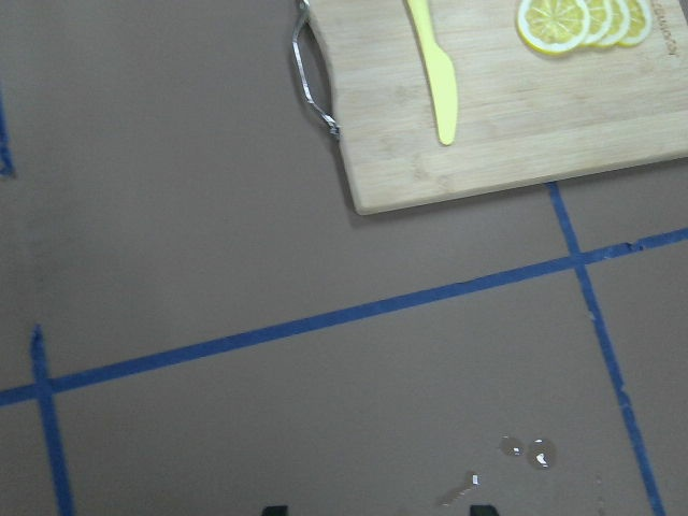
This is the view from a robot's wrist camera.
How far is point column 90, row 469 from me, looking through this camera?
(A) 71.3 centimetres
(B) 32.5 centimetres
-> B
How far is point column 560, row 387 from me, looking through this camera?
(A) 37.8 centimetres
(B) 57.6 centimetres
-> A
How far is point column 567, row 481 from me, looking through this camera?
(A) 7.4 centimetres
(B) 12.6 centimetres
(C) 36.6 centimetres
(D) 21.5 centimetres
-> C
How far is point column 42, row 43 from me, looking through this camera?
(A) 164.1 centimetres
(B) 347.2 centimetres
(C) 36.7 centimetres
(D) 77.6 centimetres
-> C
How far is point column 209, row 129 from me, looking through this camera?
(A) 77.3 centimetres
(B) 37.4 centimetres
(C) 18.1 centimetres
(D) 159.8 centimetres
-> B
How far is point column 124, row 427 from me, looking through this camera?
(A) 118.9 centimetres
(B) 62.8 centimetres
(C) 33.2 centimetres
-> C
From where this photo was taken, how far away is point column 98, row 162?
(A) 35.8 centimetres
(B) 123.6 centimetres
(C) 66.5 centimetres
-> A
